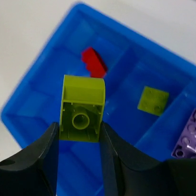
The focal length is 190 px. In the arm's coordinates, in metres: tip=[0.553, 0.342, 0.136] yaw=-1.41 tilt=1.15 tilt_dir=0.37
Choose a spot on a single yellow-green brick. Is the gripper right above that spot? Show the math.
Single yellow-green brick: pixel (83, 99)
Spot straight below the gripper: (80, 126)
Offset right in the picture ≈ 0.011 m
Offset up in the picture ≈ 0.017 m
Picture right, in the arm's axes = (cos(yaw), sin(yaw)) = (cos(-1.41), sin(-1.41)) = (0.160, -0.987)
Picture up, in the arm's axes = (-sin(yaw), cos(yaw)) = (0.987, 0.160)
Move = offset right × picture right + offset up × picture up = 0.011 × (0.160, -0.987) + 0.017 × (0.987, 0.160) = (0.019, -0.008) m
Goal = tip + move = (0.553, 0.342) + (0.019, -0.008) = (0.572, 0.334) m
Distance to move = √(0.019² + (-0.008)²) = 0.021 m
Lined up (within 0.02 m)? 0.021 ≥ 0.02, so no
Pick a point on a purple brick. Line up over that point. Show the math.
Purple brick: pixel (195, 134)
Spot straight below the gripper: (80, 126)
Offset right in the picture ≈ 0.091 m
Offset up in the picture ≈ -0.004 m
Picture right, in the arm's axes = (cos(yaw), sin(yaw)) = (cos(-1.41), sin(-1.41)) = (0.160, -0.987)
Picture up, in the arm's axes = (-sin(yaw), cos(yaw)) = (0.987, 0.160)
Move = offset right × picture right + offset up × picture up = 0.091 × (0.160, -0.987) + (-0.004) × (0.987, 0.160) = (0.011, -0.090) m
Goal = tip + move = (0.553, 0.342) + (0.011, -0.090) = (0.564, 0.252) m
Distance to move = √(0.011² + (-0.090)²) = 0.091 m
Already lined up (within 0.02 m)? 0.091 ≥ 0.02, so no
